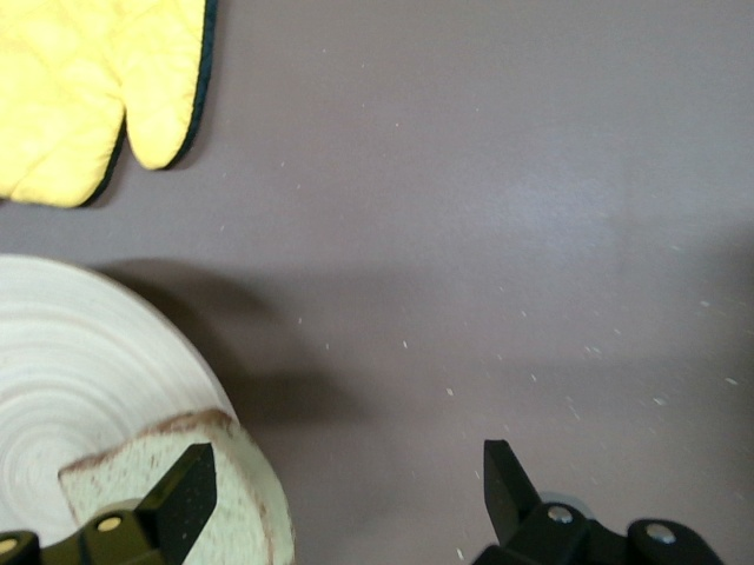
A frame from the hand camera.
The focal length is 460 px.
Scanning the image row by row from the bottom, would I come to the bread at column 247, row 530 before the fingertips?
yes
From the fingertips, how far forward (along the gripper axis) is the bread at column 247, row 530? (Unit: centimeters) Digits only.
3.1
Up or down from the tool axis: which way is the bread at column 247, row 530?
down
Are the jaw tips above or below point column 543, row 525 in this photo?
above
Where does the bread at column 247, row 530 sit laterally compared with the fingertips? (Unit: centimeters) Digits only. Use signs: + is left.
4.7
